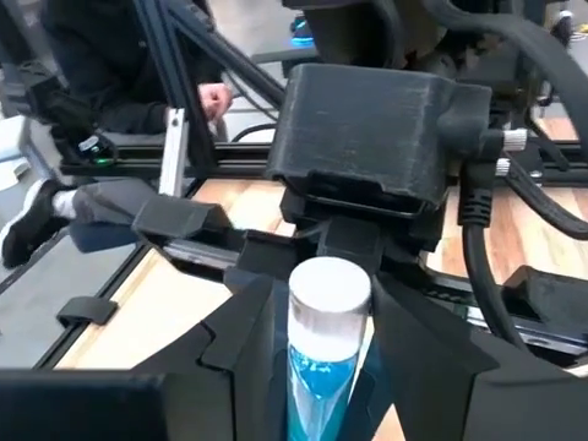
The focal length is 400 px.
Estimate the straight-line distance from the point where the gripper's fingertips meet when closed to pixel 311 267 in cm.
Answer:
0.8

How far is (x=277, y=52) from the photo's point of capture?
82.9 cm

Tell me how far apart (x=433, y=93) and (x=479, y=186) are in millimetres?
31

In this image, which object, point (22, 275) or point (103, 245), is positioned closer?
point (103, 245)

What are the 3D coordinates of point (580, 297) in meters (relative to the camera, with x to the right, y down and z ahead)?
(0.090, 0.024, 0.126)

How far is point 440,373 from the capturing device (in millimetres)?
68

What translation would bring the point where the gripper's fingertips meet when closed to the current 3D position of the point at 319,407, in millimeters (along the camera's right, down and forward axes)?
(-1, 39, 12)

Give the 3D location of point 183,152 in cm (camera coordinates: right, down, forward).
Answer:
(-14.6, -8.9, 51.9)

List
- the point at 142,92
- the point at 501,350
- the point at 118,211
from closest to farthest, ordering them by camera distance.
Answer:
1. the point at 501,350
2. the point at 142,92
3. the point at 118,211

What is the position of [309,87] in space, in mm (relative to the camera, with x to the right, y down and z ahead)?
(4, -38, 112)

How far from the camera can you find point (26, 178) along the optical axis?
254.6 centimetres

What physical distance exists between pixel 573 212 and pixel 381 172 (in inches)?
15.74

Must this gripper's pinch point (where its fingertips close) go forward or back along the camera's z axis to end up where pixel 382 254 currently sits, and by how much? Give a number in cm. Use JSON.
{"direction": "forward", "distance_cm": 3.8}

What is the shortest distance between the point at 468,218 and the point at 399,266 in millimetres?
41

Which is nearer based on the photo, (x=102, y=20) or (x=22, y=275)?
(x=102, y=20)

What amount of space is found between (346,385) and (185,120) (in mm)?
469

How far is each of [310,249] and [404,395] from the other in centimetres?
8.1

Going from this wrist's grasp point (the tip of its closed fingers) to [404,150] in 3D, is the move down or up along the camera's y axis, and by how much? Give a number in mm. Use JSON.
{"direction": "up", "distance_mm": 37}

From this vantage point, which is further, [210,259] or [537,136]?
[537,136]

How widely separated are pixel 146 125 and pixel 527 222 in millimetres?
836

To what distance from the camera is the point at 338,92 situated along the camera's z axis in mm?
110

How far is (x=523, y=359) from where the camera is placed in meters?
0.062

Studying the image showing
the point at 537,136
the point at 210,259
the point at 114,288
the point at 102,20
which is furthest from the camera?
the point at 102,20

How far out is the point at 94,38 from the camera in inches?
31.89

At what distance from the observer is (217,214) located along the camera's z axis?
0.169 m

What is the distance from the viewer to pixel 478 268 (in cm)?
11.6

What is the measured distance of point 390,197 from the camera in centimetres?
11.7
